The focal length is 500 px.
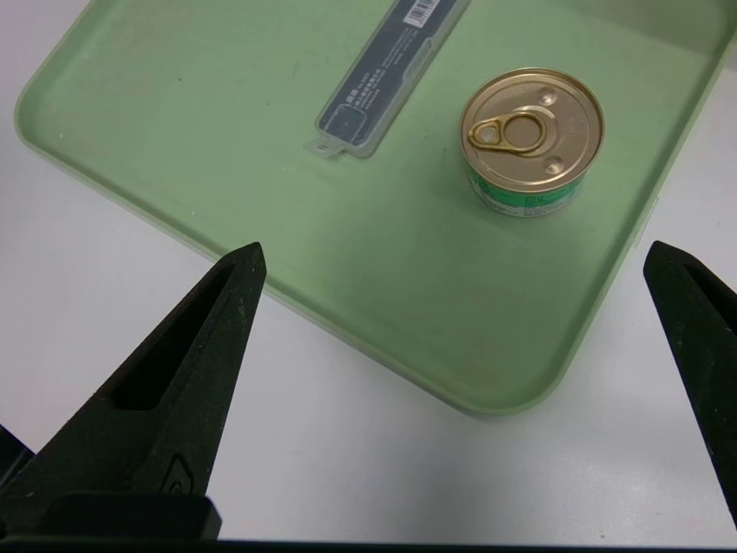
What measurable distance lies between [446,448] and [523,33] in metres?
0.23

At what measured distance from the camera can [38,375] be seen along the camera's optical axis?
0.989 ft

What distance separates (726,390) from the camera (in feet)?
0.25

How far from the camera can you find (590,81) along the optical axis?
0.26 meters

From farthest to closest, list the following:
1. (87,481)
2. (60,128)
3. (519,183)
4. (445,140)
(60,128) → (445,140) → (519,183) → (87,481)

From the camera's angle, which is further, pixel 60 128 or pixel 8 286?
pixel 60 128

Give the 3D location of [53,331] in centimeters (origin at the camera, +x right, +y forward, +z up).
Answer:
(-18.4, 30.7, -3.2)

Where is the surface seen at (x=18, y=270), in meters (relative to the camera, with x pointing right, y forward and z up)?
(-0.216, 0.325, 0.004)

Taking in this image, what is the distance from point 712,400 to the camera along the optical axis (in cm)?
8.2

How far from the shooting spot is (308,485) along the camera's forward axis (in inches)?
9.71

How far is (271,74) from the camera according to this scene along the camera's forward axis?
31.6 centimetres

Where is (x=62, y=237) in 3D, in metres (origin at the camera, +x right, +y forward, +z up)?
(-0.188, 0.324, 0.024)

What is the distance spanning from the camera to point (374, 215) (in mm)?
274

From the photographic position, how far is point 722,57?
0.25m

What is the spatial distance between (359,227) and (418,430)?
111mm

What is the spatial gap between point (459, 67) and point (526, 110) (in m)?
0.07

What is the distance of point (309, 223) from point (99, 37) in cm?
22.0

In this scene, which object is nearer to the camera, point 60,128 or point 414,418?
point 414,418

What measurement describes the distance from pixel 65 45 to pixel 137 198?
13.3 centimetres

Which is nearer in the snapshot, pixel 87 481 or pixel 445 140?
pixel 87 481

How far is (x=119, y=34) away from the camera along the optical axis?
356 millimetres

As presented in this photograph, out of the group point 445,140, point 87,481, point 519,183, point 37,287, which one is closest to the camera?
point 87,481

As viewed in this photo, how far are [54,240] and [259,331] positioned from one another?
15.4 centimetres
